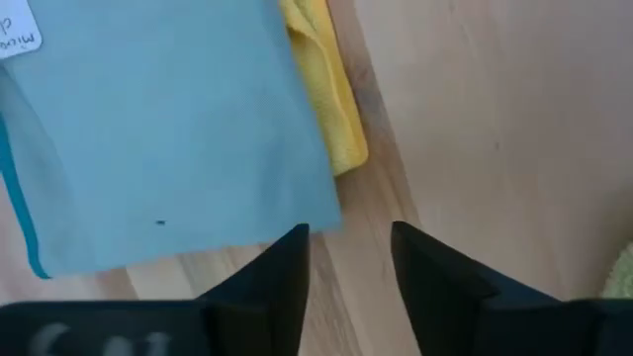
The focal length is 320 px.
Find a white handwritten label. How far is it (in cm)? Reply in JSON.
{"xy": [21, 38], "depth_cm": 15.3}
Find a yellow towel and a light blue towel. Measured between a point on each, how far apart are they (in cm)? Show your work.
Yellow towel: pixel (339, 105), depth: about 12.3 cm
Light blue towel: pixel (163, 154), depth: about 15.2 cm
Offset in the image plane: about 8.3 cm
Depth offset = 15.2 - 12.3 = 2.9 cm
Total distance = sqrt(offset in the image plane^2 + depth offset^2) = sqrt(8.3^2 + 2.9^2) = 8.8 cm
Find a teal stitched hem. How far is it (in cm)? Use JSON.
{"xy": [7, 164], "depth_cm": 16.8}
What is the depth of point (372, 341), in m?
0.149
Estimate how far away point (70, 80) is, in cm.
15.7
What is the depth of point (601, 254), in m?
0.112
